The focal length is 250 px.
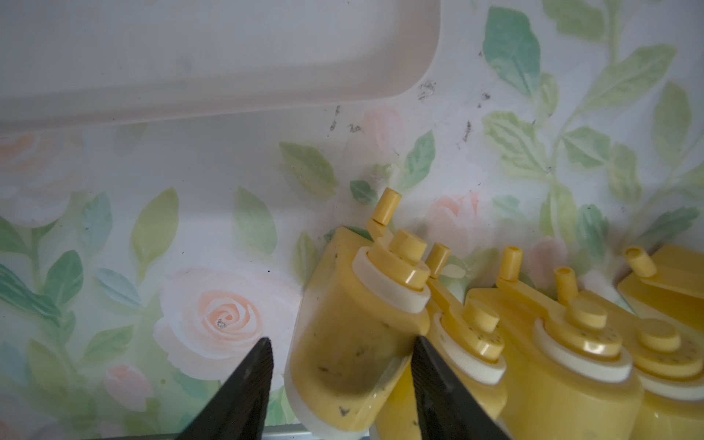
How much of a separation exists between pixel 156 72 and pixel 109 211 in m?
0.09

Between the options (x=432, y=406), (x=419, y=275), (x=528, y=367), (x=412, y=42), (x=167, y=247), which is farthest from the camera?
(x=167, y=247)

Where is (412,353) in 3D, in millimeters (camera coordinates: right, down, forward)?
(26, 51, 96)

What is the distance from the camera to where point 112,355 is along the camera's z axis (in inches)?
7.38

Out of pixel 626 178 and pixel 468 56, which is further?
pixel 626 178

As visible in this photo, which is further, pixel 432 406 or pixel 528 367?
pixel 528 367

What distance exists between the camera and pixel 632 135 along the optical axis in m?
0.17

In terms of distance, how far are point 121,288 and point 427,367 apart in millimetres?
209

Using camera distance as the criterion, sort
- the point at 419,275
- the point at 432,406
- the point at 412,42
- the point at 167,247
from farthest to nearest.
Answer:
the point at 167,247, the point at 412,42, the point at 419,275, the point at 432,406

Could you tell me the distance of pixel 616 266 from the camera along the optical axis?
188mm

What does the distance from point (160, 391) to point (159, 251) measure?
0.11m

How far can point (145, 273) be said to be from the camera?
0.17m

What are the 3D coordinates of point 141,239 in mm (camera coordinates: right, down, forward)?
(-138, 17, 168)

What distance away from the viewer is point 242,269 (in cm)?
17.5

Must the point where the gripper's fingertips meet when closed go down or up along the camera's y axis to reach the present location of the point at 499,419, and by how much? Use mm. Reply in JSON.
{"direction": "down", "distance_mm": 60}

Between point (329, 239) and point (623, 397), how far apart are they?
157mm

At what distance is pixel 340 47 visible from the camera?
0.478 feet

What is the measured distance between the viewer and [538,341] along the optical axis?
0.414 feet

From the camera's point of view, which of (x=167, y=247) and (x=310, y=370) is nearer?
(x=310, y=370)

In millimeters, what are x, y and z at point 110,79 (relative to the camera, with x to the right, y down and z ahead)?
(-137, -73, 144)

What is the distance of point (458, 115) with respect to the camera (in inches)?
6.20

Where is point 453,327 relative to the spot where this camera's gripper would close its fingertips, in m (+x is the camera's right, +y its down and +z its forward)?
(0.050, -0.001, 0.019)

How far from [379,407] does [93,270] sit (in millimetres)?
205

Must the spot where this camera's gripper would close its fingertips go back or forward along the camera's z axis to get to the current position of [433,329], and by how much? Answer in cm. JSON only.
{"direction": "forward", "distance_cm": 2.4}

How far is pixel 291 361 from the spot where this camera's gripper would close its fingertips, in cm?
2.7

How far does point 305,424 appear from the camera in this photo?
0.10 m

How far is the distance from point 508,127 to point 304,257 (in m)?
0.16
